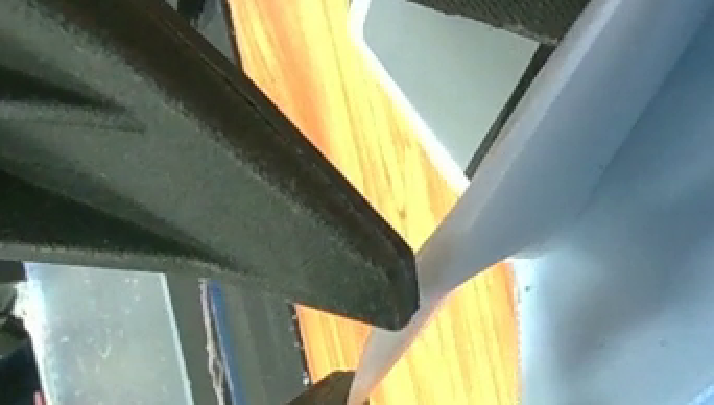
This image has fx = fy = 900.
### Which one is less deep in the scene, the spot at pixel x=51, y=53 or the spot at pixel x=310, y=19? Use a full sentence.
For the spot at pixel x=51, y=53 versus the spot at pixel x=310, y=19, closer to the camera is the spot at pixel x=51, y=53.

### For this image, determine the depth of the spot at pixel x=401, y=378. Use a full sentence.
Relative to the camera, the spot at pixel x=401, y=378 sits at a depth of 233 mm.

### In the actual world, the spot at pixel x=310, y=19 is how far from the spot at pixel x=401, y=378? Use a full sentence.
Measured point to point, the spot at pixel x=310, y=19 and the spot at pixel x=401, y=378 are 100 mm apart.

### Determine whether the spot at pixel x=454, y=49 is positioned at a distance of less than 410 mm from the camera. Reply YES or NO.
YES

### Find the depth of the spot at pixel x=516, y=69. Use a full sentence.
The camera sees the spot at pixel x=516, y=69 at a depth of 158 mm.

